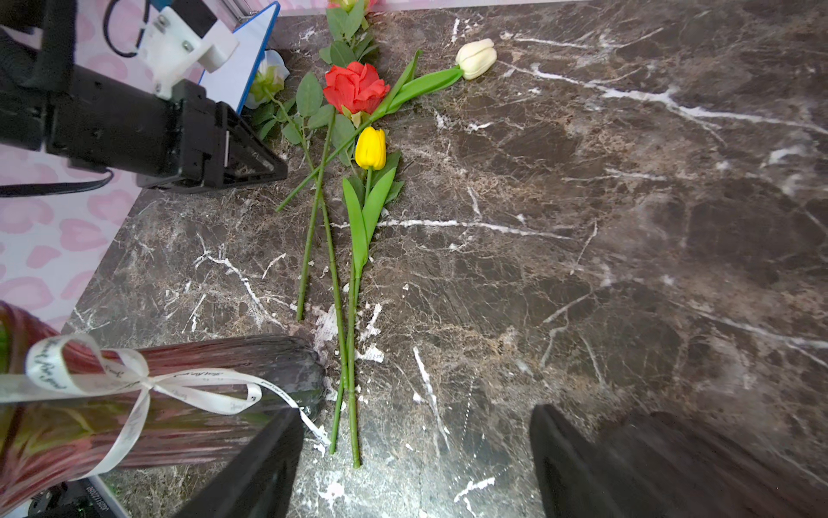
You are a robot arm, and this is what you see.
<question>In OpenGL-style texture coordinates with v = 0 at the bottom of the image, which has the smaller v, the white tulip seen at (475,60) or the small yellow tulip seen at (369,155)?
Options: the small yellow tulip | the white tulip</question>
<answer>the small yellow tulip</answer>
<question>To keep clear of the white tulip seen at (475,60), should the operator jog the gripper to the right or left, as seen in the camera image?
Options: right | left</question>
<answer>left</answer>
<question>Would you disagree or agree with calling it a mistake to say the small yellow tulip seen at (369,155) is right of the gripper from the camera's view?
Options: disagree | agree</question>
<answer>agree</answer>
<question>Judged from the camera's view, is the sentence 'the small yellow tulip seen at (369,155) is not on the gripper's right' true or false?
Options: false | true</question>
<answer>true</answer>
